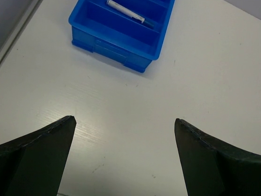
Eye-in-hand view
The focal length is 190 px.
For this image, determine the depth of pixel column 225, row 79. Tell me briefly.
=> Roughly 0.535 m.
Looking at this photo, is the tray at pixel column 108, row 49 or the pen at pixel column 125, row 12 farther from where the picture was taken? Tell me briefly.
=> the pen
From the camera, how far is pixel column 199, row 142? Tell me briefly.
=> Close to 0.093 m.
